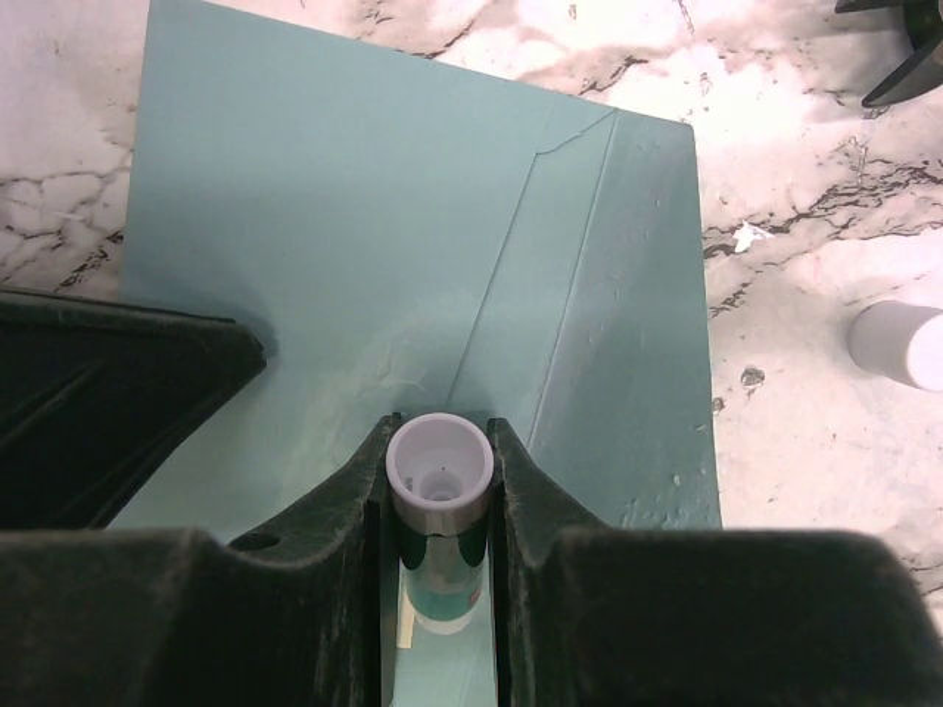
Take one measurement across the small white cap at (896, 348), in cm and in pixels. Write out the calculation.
Real span ≈ 1.9 cm
Opposite edges: (892, 379), (904, 303)
Apparent span = √((904 − 892)² + (379 − 303)²) = 77 px
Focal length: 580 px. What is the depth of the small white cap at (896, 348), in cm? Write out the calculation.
Depth = focal length × real span / apparent span = 580 × 1.9 / 77 = 14.3 cm
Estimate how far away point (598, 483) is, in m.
0.159
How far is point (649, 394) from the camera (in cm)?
15.5
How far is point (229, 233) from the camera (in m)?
0.141
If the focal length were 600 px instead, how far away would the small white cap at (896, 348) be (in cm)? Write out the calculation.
Depth = focal length × real span / apparent span = 600 × 1.9 / 77 = 14.8 cm
